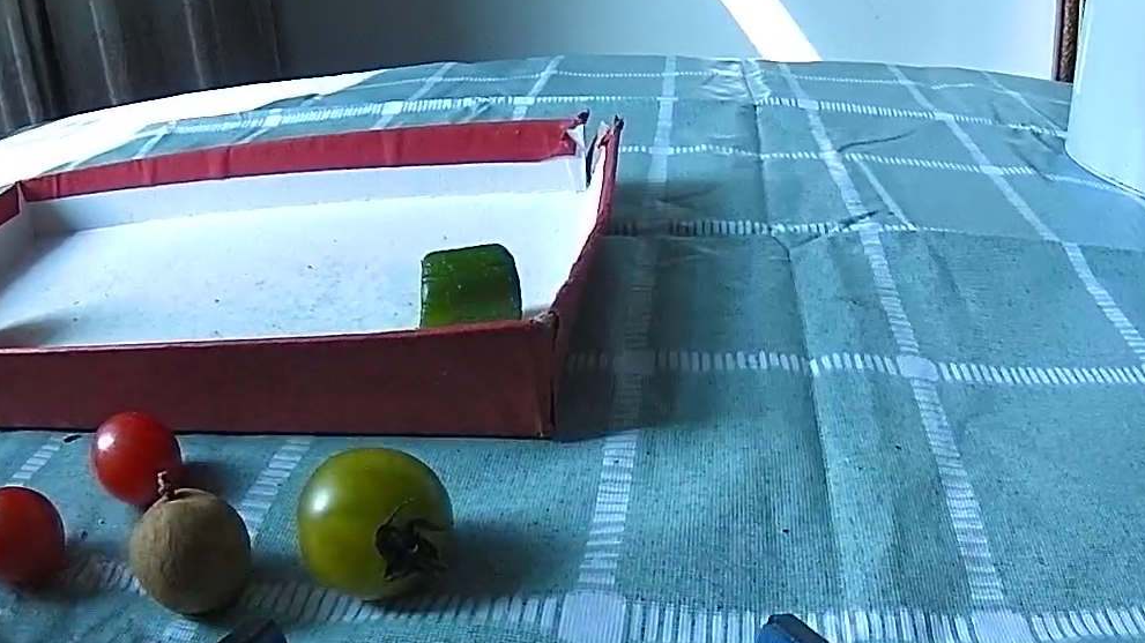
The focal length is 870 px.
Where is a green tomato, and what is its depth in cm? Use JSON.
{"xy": [373, 522], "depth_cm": 17.5}
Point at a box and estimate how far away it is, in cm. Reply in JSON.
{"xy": [239, 288], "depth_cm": 33.0}
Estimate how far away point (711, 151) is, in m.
0.422
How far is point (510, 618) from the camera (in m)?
0.177
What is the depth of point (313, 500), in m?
0.180
